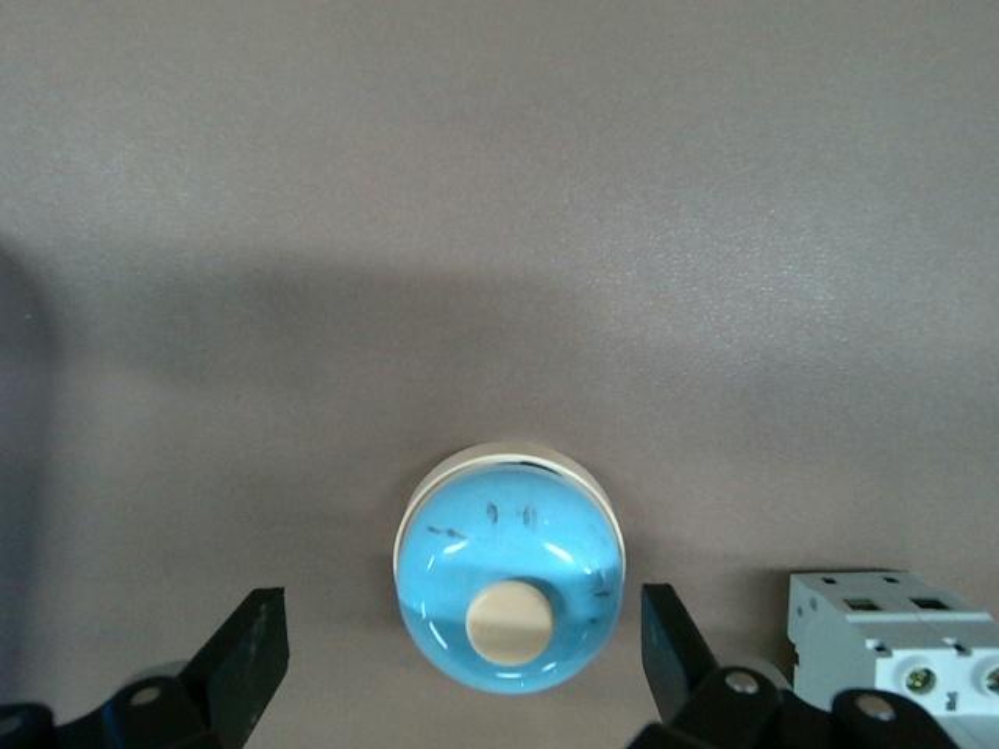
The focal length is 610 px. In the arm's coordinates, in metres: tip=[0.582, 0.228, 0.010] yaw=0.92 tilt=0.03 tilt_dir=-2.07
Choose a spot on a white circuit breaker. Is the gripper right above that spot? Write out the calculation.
White circuit breaker: at (888, 638)
Going straight down, the gripper lands at: (463, 596)
Error right in the picture ≈ 0.101 m
Error up in the picture ≈ 0.001 m
Picture right, in the arm's axes = (cos(yaw), sin(yaw)) = (cos(0.92), sin(0.92)) = (0.606, 0.796)
Picture up, in the arm's axes = (-sin(yaw), cos(yaw)) = (-0.796, 0.606)
Move = error right × picture right + error up × picture up = 0.101 × (0.606, 0.796) + 0.001 × (-0.796, 0.606) = (0.060, 0.081) m
Target = tip + move = (0.582, 0.228) + (0.060, 0.081) = (0.642, 0.309) m
Length of the move = √(0.060² + 0.081²) = 0.101 m
Lined up (within 0.02 m)? 0.101 ≥ 0.02, so no
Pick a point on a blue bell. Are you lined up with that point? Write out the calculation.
Blue bell: at (509, 585)
Going straight down, the gripper lands at: (463, 596)
Error right in the picture ≈ 0.013 m
Error up in the picture ≈ 0.015 m
Picture right, in the arm's axes = (cos(yaw), sin(yaw)) = (cos(0.92), sin(0.92)) = (0.606, 0.796)
Picture up, in the arm's axes = (-sin(yaw), cos(yaw)) = (-0.796, 0.606)
Move = error right × picture right + error up × picture up = 0.013 × (0.606, 0.796) + 0.015 × (-0.796, 0.606) = (-0.004, 0.019) m
Target = tip + move = (0.582, 0.228) + (-0.004, 0.019) = (0.578, 0.247) m
Length of the move = √((-0.004)² + 0.019²) = 0.019 m
Lined up (within 0.02 m)? 0.019 < 0.02, so yes
